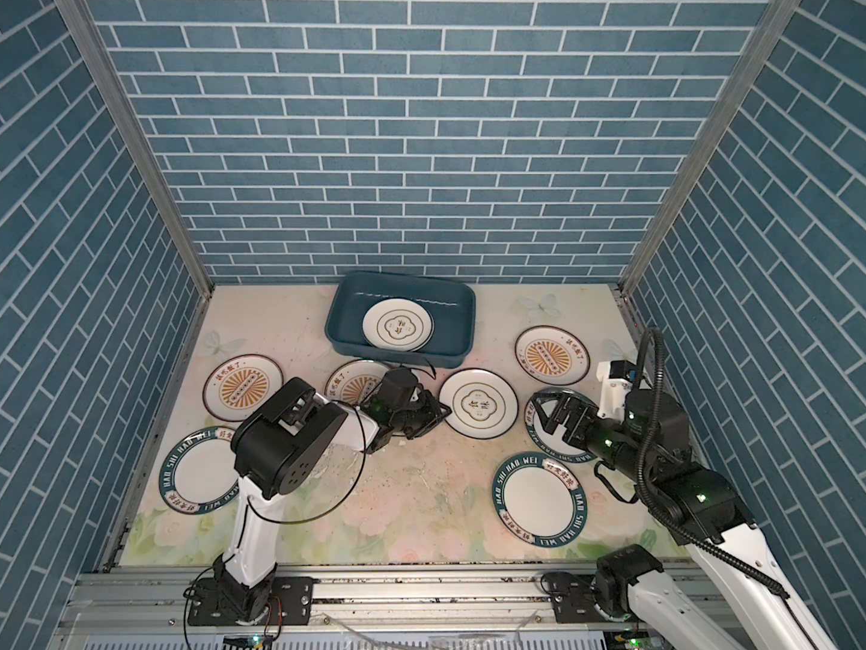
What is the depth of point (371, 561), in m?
0.805
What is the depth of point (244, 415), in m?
0.977
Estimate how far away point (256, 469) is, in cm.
53.7
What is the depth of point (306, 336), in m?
1.141
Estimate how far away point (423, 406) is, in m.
0.898
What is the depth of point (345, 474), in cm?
90.1
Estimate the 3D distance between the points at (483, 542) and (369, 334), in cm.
52.9
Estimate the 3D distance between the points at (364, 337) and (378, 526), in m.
0.439
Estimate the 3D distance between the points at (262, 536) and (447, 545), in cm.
37.3
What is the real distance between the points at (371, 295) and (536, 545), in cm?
71.8
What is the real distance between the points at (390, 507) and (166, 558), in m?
0.413
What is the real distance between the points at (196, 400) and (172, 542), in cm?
30.1
